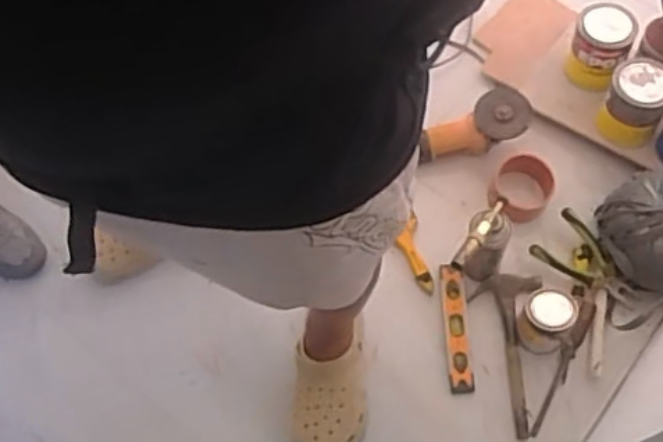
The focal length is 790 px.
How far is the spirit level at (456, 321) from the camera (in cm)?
134.7
